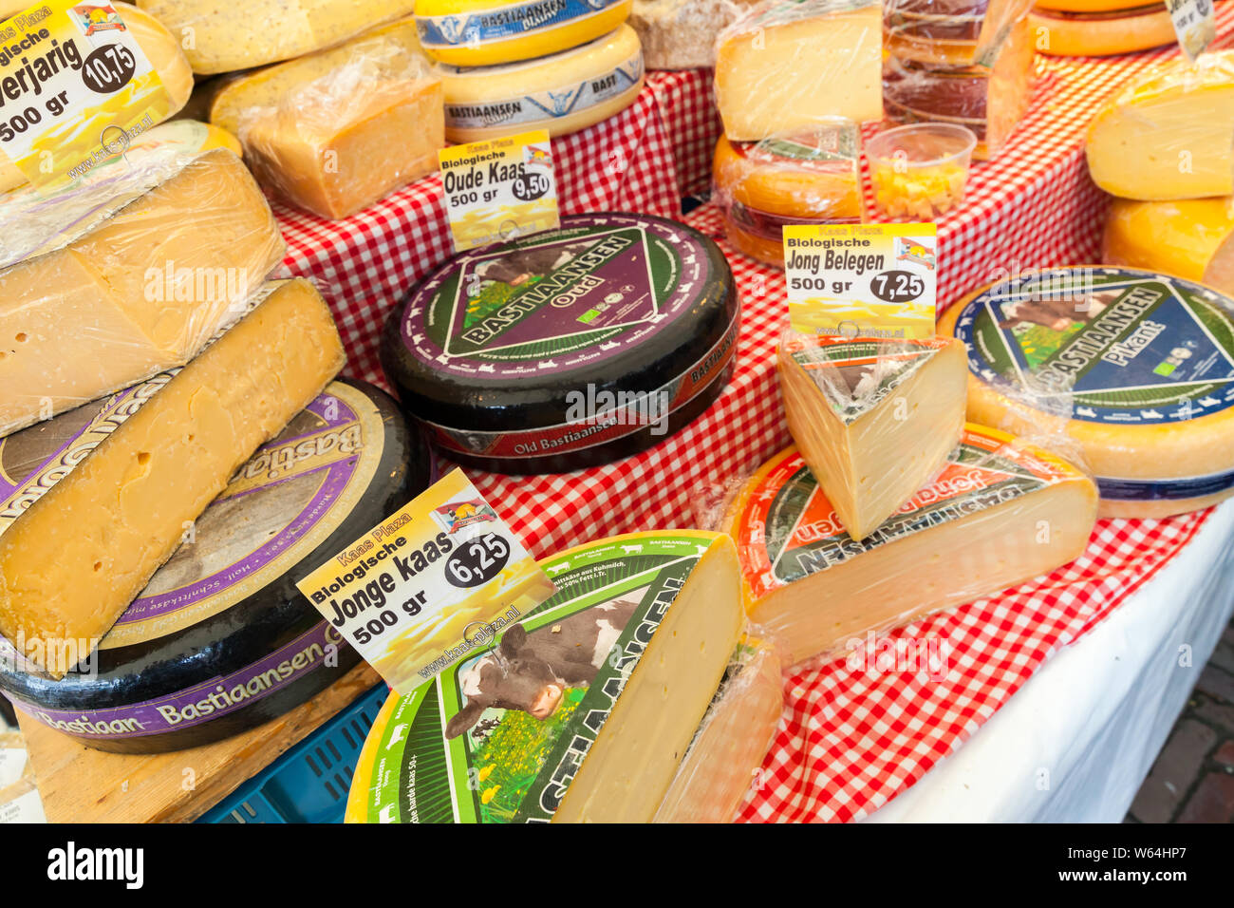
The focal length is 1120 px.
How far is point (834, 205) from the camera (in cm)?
109.9
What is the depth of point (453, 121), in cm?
109.7
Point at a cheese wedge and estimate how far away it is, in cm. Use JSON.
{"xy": [909, 550], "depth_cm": 91.7}
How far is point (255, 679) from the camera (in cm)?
76.6
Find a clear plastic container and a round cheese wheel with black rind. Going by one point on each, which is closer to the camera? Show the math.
Clear plastic container: pixel (920, 169), depth: about 112.9 cm
Round cheese wheel with black rind: pixel (567, 344), depth: about 91.3 cm
Depths: 91.3 < 112.9
Answer: round cheese wheel with black rind
